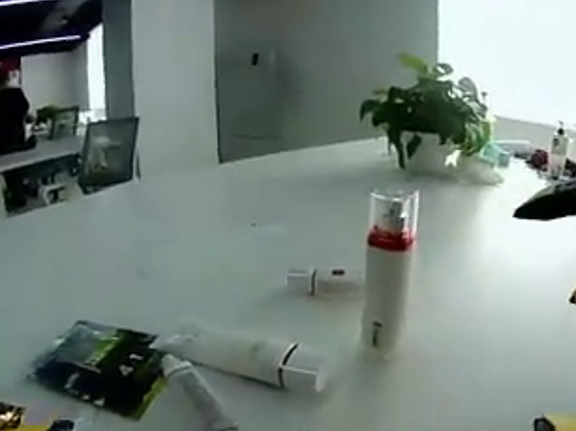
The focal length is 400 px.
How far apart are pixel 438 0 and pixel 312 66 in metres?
1.25

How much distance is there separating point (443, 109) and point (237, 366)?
945 millimetres

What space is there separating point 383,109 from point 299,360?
0.94 metres

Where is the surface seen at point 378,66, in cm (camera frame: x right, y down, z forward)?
(66.9, -113.4, 277.9)

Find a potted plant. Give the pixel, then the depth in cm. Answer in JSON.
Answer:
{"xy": [432, 111], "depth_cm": 103.0}

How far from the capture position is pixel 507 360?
338 mm

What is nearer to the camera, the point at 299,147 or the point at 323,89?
the point at 323,89

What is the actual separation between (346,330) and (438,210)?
0.48 metres

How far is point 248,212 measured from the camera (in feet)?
2.64

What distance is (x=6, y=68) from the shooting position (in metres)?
4.48

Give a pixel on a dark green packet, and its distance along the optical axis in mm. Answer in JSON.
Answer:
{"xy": [102, 364], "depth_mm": 350}

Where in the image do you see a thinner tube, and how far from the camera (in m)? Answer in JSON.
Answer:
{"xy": [201, 400], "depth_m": 0.280}

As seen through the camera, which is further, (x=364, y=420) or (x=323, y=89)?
(x=323, y=89)

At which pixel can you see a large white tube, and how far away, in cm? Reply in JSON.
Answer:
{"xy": [254, 353], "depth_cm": 34.3}

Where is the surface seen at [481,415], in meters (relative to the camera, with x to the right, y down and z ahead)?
(0.166, 0.169, 0.276)

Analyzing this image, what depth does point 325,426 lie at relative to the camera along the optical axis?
285mm

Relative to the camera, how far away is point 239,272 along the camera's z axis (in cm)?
55.2

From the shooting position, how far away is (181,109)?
296.2cm

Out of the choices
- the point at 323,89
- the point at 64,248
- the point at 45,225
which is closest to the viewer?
the point at 64,248

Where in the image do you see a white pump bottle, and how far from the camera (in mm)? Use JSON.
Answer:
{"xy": [389, 265], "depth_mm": 330}

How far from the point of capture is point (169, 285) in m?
0.52

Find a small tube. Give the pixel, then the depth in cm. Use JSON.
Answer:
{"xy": [323, 282], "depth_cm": 47.7}

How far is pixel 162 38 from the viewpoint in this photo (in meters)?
2.69
